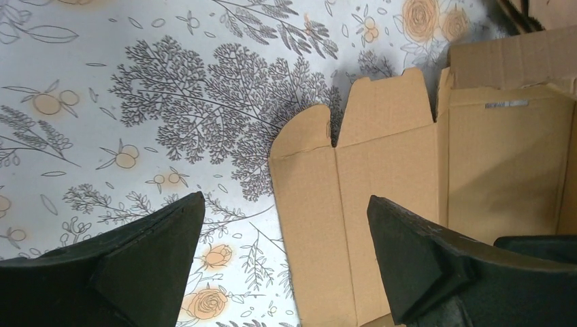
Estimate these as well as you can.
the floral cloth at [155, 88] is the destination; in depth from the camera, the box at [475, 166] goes closer
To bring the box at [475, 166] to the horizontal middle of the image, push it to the left.
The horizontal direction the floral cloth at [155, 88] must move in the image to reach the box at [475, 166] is right.
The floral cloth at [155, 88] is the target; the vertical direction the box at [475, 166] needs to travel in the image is up.
